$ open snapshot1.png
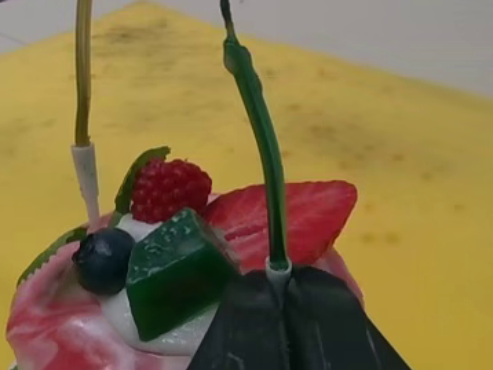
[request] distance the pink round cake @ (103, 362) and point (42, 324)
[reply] 2.2 cm
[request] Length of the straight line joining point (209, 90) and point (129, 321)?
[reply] 28.0 cm
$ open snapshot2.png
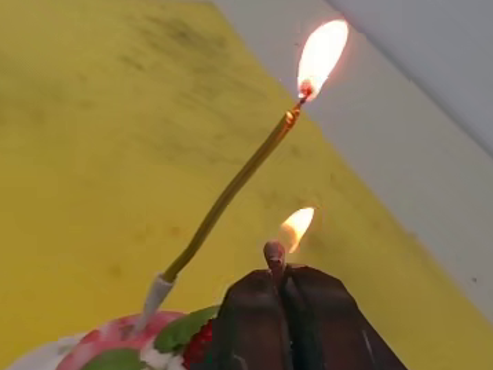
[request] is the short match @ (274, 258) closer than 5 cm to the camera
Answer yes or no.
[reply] No
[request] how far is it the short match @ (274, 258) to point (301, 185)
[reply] 28.3 cm
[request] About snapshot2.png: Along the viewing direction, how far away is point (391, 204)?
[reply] 45.7 cm
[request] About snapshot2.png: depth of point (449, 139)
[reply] 61.9 cm
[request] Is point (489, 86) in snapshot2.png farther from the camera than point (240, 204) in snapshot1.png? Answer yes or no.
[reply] Yes
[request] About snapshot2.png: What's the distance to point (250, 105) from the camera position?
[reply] 44.0 cm
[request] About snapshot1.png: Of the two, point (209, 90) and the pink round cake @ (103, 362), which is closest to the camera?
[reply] The pink round cake @ (103, 362)
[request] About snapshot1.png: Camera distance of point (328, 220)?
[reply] 11.7 cm
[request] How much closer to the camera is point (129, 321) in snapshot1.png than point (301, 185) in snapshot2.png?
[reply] 28.1 cm
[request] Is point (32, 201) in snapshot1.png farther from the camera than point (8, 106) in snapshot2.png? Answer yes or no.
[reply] No
